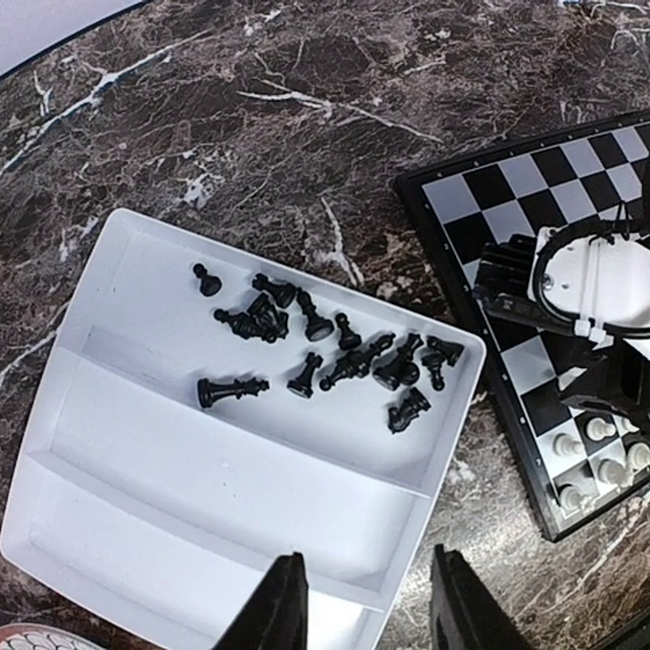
From the fingertips, how far forward (along the gripper axis) is the tray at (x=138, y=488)? (Unit: inches)
5.9
What's the sideways correction so the jaws line up with the tray? (Unit: inches) Positive means right.
-6.1
